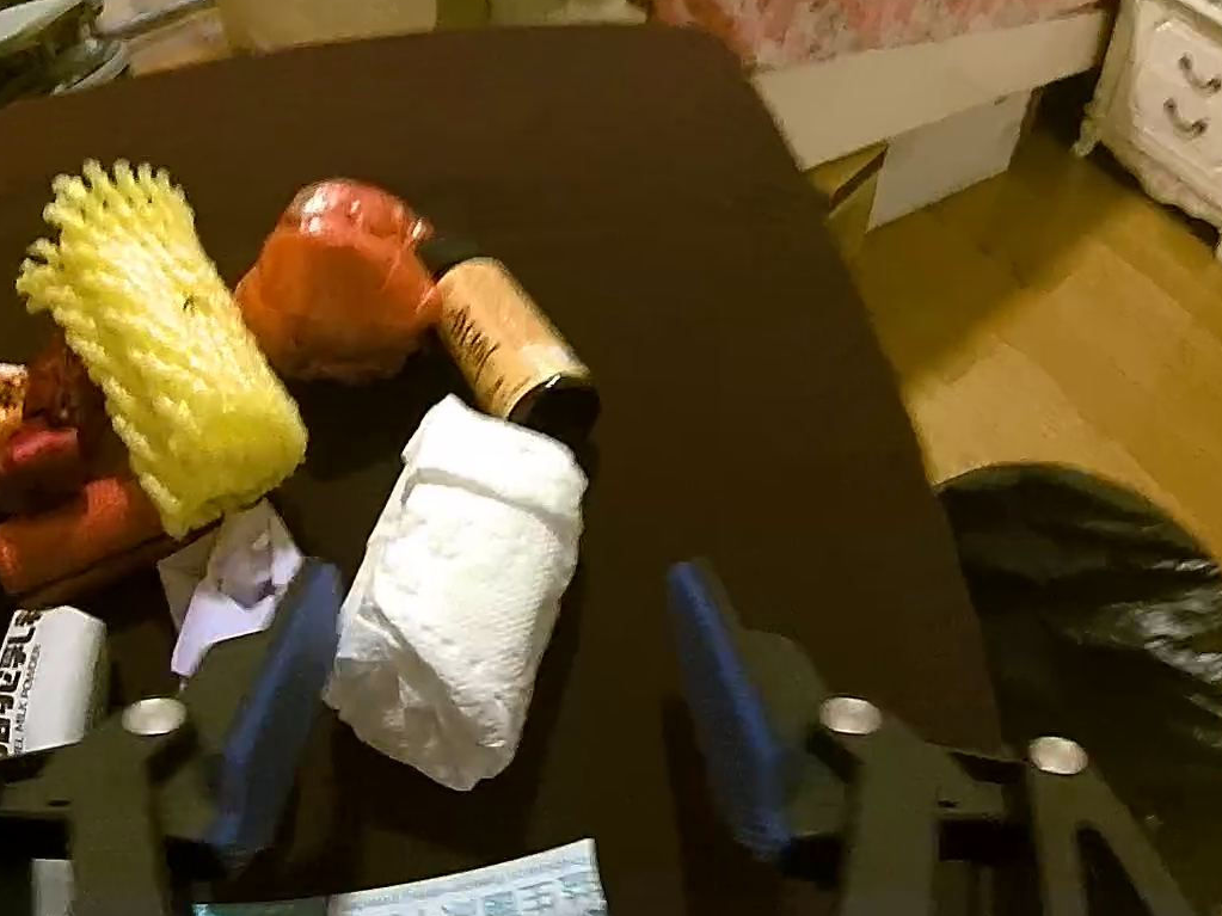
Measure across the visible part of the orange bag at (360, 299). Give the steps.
True size ≈ 4.6 cm
Opposite edges: (265, 239), (424, 340)
Apparent size = sqrt((424 - 265)^2 + (340 - 239)^2) = 188 px
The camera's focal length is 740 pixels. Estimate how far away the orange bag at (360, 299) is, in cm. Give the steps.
Depth = focal length * true size / apparent size = 740 * 4.6 / 188 = 18.1 cm
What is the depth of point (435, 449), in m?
0.12
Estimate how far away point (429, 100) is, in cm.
30.2
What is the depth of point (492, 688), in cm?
10.5
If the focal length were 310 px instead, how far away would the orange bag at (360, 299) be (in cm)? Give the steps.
Depth = focal length * true size / apparent size = 310 * 4.6 / 188 = 7.6 cm
